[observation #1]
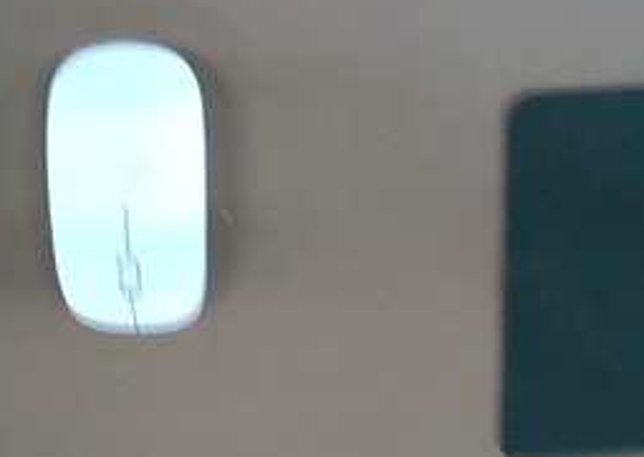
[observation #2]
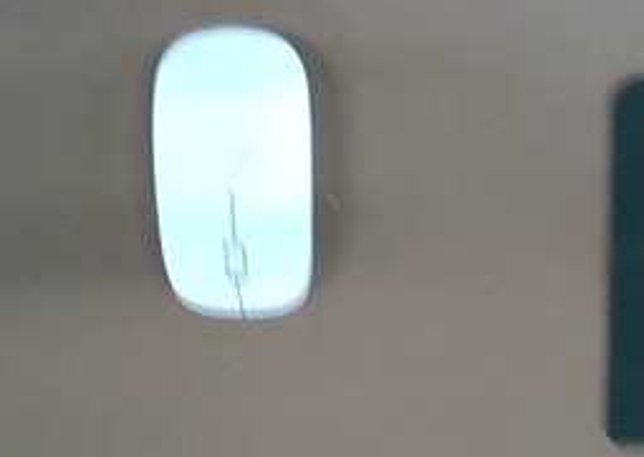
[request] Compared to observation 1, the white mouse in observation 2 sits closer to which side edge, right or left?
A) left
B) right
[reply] B)
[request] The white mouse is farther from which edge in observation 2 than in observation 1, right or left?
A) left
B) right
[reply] A)
